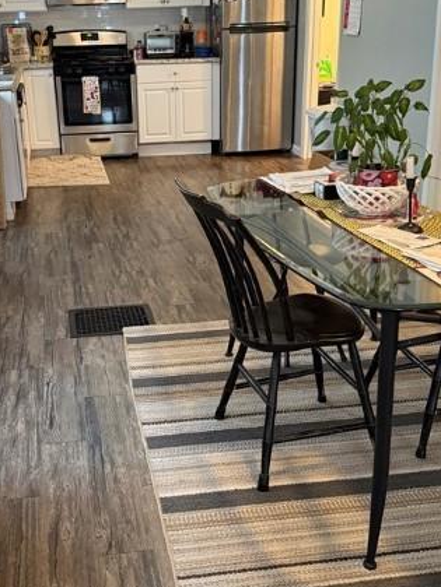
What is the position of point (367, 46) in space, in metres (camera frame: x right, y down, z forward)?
(1.11, -1.88, 5.64)

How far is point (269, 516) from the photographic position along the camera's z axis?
2.16 meters

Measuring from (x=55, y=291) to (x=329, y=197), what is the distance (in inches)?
71.1

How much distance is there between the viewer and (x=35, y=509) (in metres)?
2.17

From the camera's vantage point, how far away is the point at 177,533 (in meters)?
2.09

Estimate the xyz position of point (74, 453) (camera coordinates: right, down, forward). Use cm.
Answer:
(-49, 54, 246)

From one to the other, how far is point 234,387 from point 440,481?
77 cm

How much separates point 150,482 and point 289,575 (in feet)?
1.84

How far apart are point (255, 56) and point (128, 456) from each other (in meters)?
5.44

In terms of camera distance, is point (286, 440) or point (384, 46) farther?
point (384, 46)

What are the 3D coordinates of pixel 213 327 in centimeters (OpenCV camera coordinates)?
(-3, 16, 342)

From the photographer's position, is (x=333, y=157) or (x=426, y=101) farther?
(x=426, y=101)

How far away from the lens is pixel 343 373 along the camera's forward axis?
7.85 ft

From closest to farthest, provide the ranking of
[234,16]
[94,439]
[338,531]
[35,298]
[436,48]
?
1. [338,531]
2. [94,439]
3. [35,298]
4. [436,48]
5. [234,16]

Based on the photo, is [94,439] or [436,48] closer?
[94,439]

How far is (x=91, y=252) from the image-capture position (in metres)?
4.51

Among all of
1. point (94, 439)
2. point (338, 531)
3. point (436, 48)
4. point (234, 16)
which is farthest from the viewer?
point (234, 16)

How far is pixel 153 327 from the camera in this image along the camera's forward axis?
343 centimetres

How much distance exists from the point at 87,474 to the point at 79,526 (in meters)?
0.25

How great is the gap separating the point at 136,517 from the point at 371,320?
107 cm

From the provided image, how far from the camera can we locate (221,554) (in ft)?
6.58

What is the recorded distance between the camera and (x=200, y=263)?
14.1 feet

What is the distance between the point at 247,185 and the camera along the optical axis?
3006 millimetres
